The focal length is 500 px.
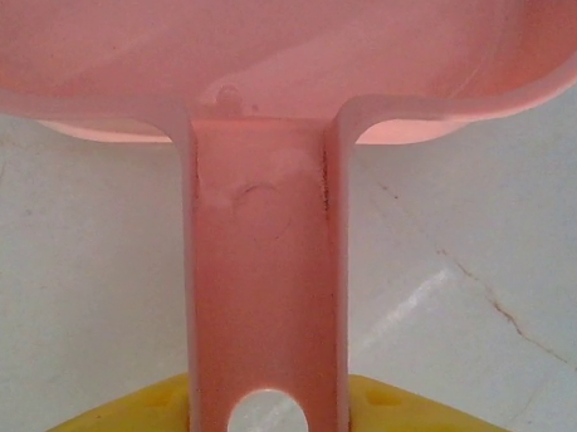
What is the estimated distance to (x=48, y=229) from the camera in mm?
114

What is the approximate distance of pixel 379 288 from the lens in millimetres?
135

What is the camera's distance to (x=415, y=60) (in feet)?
0.386

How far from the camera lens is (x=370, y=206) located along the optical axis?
0.133m

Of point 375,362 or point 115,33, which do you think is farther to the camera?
point 375,362

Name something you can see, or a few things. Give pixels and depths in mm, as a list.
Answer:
- pink dustpan (239, 30): 115 mm

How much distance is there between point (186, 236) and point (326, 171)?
2.5 centimetres

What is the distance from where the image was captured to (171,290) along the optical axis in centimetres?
12.1

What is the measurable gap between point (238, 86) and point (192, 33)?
0.016 metres

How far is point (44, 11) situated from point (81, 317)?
0.232 ft

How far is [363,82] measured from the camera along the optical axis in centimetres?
11.6

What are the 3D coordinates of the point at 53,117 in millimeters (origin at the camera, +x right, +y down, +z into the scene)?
(-34, -14, 71)

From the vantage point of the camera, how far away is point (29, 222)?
11.3cm

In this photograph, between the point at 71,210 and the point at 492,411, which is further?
the point at 492,411

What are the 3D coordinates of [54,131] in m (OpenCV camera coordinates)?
(-0.055, -0.020, 0.114)

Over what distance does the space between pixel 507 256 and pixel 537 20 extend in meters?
0.065

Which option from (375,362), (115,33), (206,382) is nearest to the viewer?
(206,382)

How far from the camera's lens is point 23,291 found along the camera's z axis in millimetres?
113
